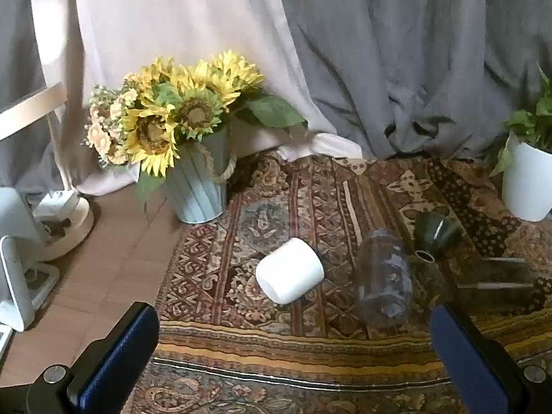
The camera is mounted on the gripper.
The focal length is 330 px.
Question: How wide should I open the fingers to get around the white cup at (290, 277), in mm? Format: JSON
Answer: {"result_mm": 81}

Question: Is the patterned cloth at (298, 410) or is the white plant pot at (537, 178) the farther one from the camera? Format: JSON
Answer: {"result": "white plant pot"}

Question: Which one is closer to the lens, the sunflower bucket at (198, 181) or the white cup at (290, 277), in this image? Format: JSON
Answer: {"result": "white cup"}

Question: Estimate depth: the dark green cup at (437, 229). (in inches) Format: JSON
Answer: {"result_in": 17.0}

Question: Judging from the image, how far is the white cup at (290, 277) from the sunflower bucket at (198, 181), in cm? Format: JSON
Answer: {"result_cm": 22.4}

